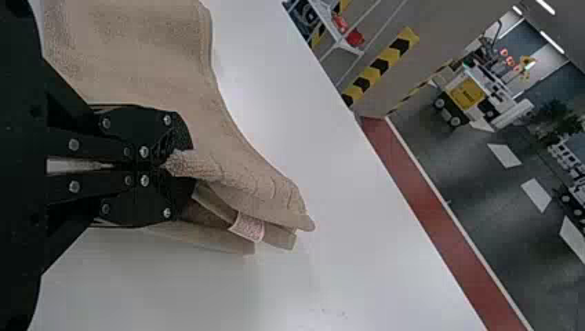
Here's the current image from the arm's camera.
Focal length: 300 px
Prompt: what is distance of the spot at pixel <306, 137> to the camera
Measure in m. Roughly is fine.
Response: 0.5

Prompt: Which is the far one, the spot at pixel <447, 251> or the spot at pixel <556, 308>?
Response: spot at pixel <556, 308>

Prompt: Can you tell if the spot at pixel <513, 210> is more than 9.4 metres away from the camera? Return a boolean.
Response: false

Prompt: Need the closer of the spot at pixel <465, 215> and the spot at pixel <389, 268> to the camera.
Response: spot at pixel <389, 268>

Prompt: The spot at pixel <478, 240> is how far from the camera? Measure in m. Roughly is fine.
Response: 2.9

